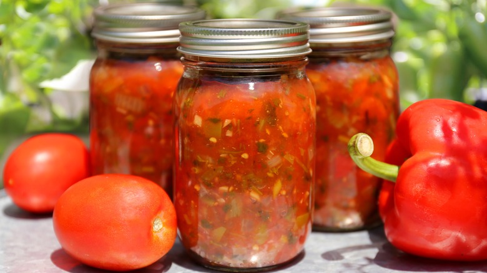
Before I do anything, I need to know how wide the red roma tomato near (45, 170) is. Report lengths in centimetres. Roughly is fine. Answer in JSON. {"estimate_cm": 4}
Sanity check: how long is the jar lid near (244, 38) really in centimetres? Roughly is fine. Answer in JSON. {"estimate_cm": 7}
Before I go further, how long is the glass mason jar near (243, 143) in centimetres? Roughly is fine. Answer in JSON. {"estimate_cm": 14}
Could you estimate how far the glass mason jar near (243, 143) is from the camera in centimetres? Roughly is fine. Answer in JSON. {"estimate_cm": 55}
